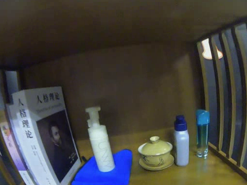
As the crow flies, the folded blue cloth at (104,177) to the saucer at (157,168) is 125 millimeters.
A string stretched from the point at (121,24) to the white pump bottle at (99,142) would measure 288 millimeters.
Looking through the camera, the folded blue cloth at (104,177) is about 299 millimeters away.
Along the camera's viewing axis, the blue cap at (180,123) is 336 millimeters out.
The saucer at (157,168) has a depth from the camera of 321 millimeters.
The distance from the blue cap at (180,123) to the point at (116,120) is 187 millimeters.
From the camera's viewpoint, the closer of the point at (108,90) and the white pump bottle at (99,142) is the white pump bottle at (99,142).
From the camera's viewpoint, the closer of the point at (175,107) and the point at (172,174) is the point at (172,174).
